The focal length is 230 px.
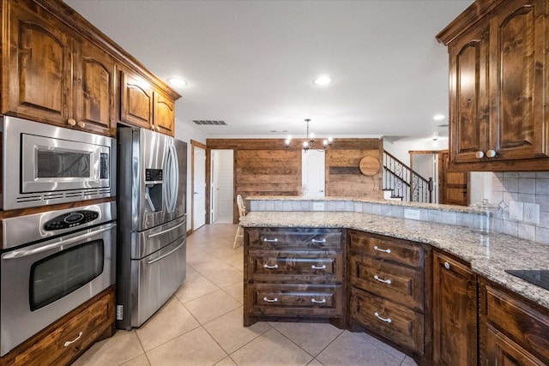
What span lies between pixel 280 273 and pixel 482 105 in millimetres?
1793

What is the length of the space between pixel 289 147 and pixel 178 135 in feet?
8.88

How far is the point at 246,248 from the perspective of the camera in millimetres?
1970

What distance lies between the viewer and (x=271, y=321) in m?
2.07

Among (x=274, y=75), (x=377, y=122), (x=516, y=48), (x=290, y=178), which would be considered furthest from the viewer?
(x=290, y=178)

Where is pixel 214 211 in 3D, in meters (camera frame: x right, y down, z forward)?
(-1.69, 0.79, 6.46)

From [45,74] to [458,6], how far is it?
2471 mm

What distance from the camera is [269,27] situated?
159 centimetres

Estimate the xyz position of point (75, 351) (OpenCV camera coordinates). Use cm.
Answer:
(-135, 115, 157)

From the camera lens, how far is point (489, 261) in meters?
1.14

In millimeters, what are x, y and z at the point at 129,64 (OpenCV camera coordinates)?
(-1265, -1036, 2025)

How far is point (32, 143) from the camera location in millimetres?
1253

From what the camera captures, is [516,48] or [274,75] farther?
[274,75]

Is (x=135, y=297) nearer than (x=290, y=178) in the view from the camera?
Yes

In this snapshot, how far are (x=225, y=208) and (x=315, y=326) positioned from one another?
17.8 feet

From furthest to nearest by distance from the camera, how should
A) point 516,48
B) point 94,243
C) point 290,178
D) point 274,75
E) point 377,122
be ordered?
point 290,178
point 377,122
point 274,75
point 94,243
point 516,48

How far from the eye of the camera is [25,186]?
1.22m

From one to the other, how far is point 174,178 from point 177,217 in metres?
0.41

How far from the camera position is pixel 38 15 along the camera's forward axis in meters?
1.31

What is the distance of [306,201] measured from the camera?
2637mm

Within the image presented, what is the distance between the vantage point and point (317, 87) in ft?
8.84

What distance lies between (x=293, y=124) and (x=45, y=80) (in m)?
3.80

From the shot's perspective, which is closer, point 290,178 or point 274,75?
point 274,75
